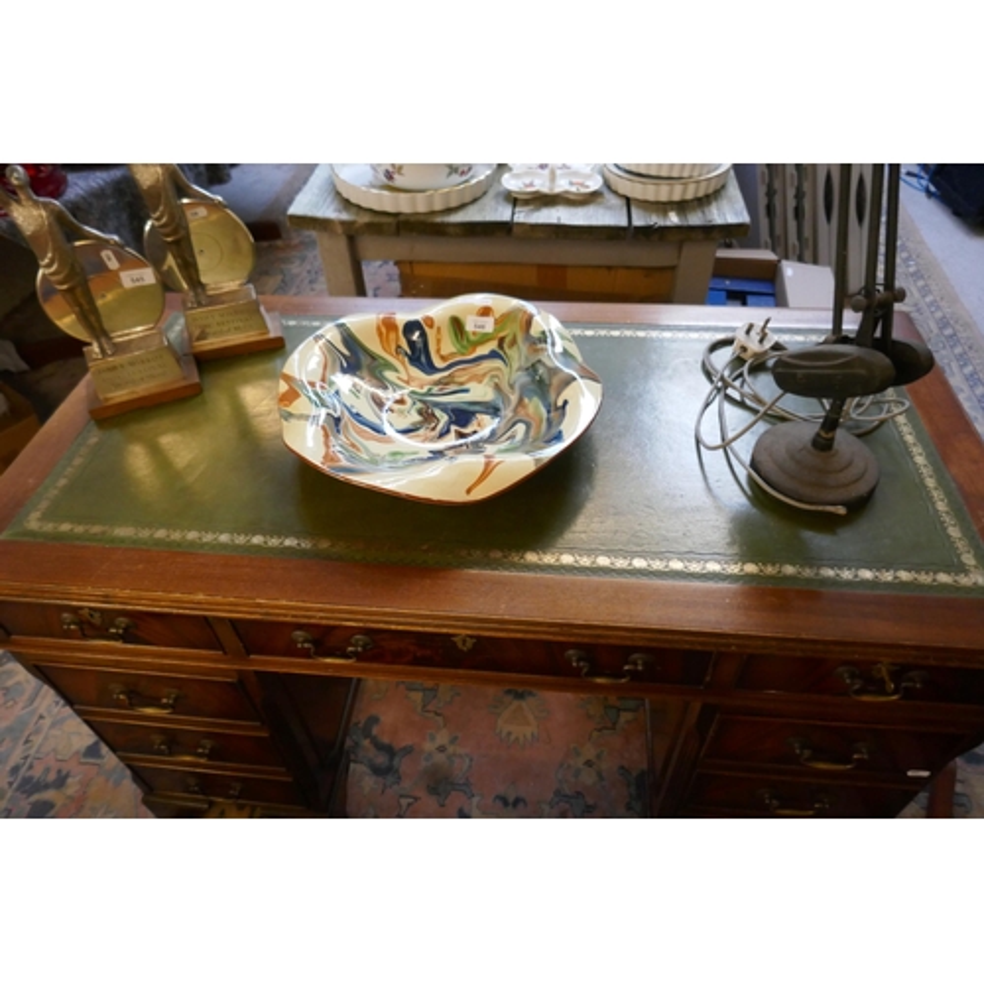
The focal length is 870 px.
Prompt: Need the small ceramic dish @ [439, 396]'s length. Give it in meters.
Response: close to 0.382 meters

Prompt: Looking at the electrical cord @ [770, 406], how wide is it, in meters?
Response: Around 0.210 meters across.

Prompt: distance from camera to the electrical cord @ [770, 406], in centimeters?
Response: Approximately 98.0 centimeters.

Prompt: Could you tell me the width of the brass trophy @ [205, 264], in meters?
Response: Around 0.125 meters across.

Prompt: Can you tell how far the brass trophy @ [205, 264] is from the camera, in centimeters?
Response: It's about 113.5 centimeters away.

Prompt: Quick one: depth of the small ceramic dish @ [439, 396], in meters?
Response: It's about 1.089 meters away.

